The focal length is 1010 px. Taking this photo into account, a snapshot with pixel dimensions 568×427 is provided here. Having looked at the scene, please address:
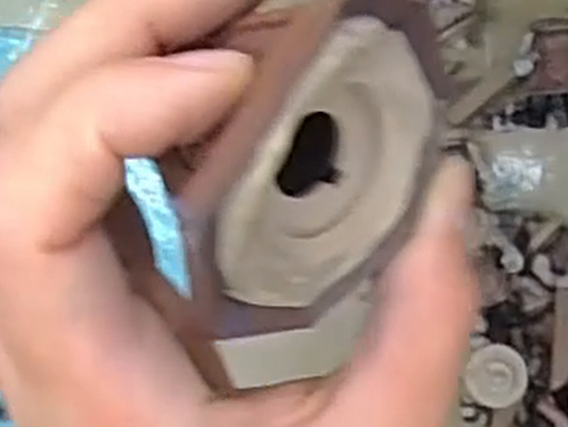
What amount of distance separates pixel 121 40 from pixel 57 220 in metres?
0.03

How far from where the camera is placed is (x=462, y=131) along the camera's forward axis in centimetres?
49.3

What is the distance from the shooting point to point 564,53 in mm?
467

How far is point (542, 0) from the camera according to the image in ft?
1.64

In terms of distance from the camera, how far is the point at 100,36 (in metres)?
0.16

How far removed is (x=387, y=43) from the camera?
0.552 ft

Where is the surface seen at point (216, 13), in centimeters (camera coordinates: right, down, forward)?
(-1.1, -3.2, 16.1)

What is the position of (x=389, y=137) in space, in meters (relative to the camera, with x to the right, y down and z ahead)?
(0.018, -0.013, 0.177)

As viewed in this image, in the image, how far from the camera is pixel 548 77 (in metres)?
0.47

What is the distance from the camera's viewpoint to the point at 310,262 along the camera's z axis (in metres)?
0.17

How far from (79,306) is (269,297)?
37mm

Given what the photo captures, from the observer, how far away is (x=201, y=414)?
162 millimetres

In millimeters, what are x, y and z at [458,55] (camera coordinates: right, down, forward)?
(86, -78, 493)

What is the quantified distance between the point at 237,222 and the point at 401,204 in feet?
0.16

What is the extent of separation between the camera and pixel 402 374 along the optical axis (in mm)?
183

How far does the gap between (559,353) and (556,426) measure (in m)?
0.03
